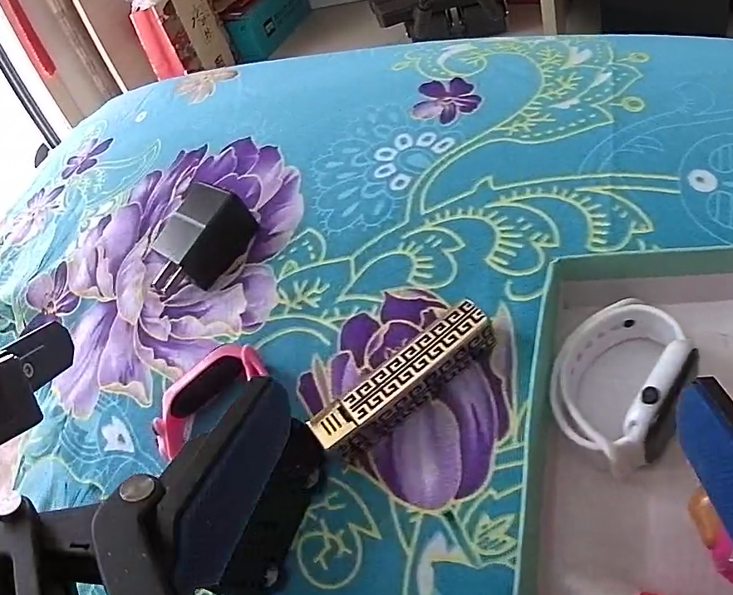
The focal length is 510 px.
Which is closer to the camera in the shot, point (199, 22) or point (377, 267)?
point (377, 267)

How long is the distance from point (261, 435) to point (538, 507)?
9.0cm

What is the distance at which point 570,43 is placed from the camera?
0.29 metres

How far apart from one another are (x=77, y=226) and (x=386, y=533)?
0.34 metres

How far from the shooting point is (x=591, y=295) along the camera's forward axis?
0.589 ft

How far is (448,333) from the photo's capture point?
0.619 feet

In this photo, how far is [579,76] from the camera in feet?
0.86

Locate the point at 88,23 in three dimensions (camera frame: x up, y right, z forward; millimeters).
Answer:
(713, -833, 1133)

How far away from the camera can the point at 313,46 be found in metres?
1.38

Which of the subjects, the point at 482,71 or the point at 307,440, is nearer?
the point at 307,440

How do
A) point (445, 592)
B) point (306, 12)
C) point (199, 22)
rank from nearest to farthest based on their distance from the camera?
1. point (445, 592)
2. point (199, 22)
3. point (306, 12)

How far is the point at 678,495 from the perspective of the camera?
0.444ft

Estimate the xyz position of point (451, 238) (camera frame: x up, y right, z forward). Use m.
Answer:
(0.027, 0.039, 0.233)

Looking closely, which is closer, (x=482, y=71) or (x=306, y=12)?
(x=482, y=71)

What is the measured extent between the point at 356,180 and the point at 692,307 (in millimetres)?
183

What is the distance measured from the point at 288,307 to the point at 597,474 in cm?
15.5

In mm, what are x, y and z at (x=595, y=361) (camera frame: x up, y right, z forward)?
(-26, 84, 175)

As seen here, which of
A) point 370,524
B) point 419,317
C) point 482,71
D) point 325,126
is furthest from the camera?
point 325,126

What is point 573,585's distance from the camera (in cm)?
12.5

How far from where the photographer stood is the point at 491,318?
206mm

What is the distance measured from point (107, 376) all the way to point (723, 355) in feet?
0.98

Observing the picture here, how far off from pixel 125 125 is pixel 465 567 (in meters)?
0.47

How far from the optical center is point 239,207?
0.27 meters
